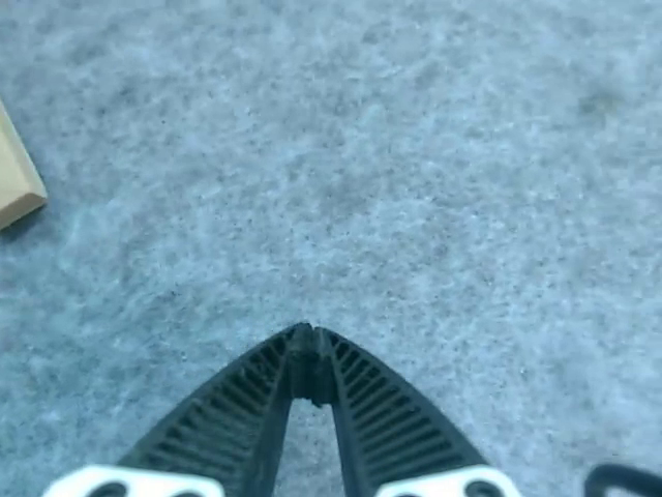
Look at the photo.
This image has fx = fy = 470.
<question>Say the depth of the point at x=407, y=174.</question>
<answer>Somewhere near 14.1 centimeters.</answer>
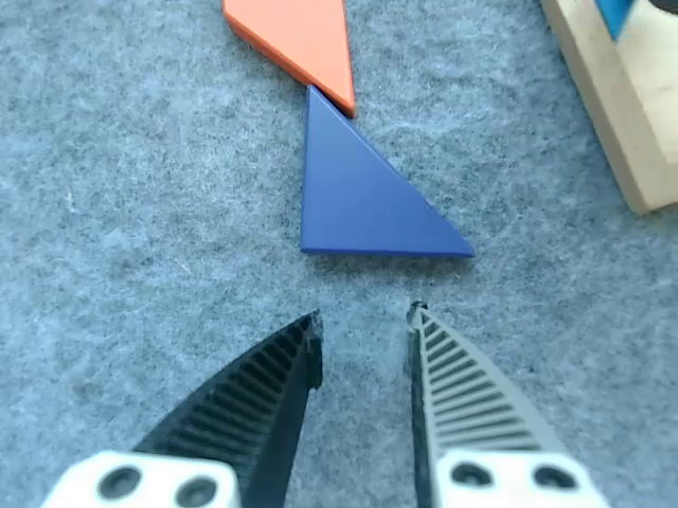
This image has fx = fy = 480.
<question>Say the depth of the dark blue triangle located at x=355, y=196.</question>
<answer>Somewhere near 12.6 centimeters.</answer>
